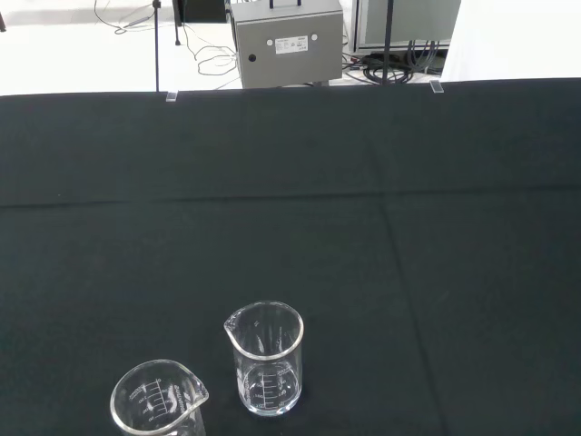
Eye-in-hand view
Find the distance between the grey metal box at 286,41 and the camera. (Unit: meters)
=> 2.026 meters
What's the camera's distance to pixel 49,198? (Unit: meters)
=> 0.799 meters
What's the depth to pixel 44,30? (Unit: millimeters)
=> 2838 millimeters
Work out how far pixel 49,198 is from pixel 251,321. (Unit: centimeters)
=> 43.1 centimeters
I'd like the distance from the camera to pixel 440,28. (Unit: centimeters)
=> 220.4 centimeters
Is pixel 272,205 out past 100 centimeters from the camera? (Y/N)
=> N
